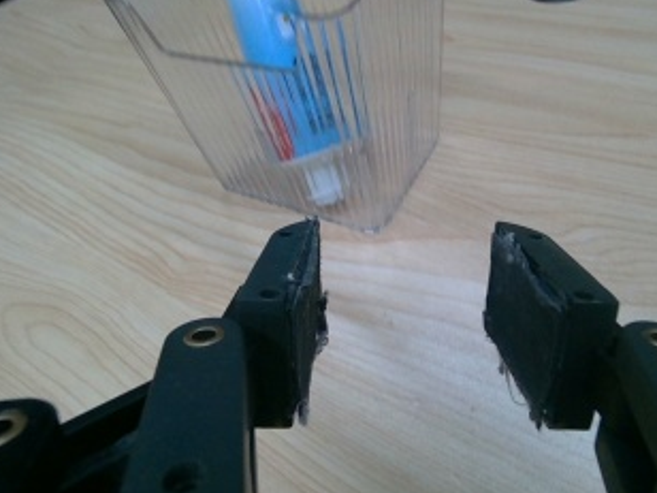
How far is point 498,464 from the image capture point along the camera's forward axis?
0.477 ft

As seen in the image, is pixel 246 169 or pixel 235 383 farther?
pixel 246 169

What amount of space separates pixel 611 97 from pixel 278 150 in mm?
186

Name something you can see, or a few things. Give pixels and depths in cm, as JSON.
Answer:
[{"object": "holder", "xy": [393, 116], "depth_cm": 18.1}, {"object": "tube", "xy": [284, 88], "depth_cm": 16.4}]

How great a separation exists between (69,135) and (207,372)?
0.32 metres

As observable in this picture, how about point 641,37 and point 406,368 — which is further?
point 641,37

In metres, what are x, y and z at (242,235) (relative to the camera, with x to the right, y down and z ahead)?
(-0.042, -0.005, 0.233)

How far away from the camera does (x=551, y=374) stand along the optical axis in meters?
0.07

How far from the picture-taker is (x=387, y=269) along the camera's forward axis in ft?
0.66

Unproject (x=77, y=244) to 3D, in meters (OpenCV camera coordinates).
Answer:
(-0.132, -0.001, 0.256)

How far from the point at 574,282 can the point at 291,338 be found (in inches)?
1.93

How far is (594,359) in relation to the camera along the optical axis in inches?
2.86

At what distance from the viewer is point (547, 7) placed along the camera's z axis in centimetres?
31.2

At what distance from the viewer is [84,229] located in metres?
0.26

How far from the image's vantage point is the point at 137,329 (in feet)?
0.69

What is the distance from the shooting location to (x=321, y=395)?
0.17 metres

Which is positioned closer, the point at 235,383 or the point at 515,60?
the point at 235,383

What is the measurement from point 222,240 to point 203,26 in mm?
101
